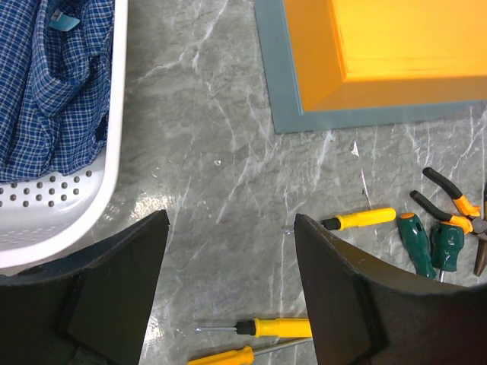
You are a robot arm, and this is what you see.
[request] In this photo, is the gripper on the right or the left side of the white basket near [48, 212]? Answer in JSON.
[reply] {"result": "right"}
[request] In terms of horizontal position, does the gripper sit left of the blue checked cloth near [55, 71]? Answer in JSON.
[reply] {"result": false}
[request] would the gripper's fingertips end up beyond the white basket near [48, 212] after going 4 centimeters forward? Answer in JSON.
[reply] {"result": false}
